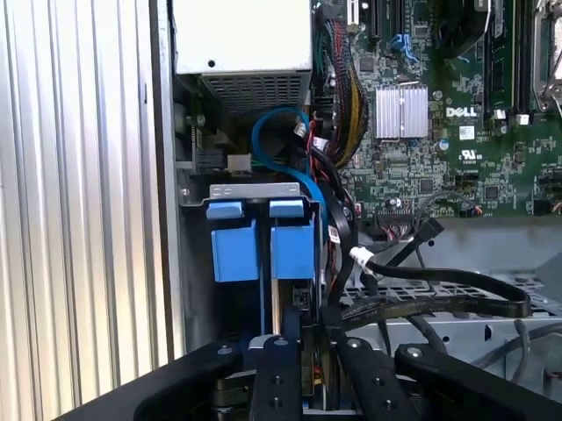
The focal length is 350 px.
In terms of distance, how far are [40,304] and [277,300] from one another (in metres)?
0.275

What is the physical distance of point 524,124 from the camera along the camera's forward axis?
29.7 centimetres

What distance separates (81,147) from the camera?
1.046 feet

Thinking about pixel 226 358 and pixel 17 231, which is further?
pixel 17 231

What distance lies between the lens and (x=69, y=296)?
32.7 cm

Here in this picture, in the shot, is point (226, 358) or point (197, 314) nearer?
point (226, 358)

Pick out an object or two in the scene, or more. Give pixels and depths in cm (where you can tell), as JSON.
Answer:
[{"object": "disk", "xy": [235, 255], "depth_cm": 17.1}, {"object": "loose black cables", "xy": [442, 306]}]

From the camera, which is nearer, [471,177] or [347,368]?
[347,368]

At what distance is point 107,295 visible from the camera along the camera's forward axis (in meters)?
0.328

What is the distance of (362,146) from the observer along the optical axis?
0.299 meters

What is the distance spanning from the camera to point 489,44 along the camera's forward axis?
11.22 inches

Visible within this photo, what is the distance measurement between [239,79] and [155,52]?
38 mm

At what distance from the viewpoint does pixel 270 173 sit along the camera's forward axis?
0.757 feet

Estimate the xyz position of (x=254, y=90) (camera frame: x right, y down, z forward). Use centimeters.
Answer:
(-1.4, -6.5, 18.1)

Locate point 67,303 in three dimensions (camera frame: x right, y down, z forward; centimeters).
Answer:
(-20.4, 8.5, 32.8)

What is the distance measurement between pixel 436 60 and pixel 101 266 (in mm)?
353

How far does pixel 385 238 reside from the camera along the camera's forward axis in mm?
303

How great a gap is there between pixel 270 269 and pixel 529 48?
0.954 feet
